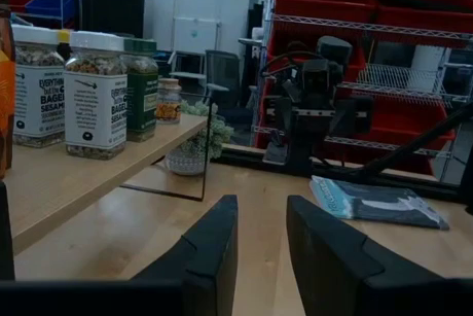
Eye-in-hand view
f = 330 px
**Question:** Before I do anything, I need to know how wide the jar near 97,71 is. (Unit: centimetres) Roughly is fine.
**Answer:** approx. 5 centimetres

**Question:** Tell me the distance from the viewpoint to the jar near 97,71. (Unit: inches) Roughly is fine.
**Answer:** approx. 11 inches

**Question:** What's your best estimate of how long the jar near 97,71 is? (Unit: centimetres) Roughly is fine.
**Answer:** approx. 10 centimetres

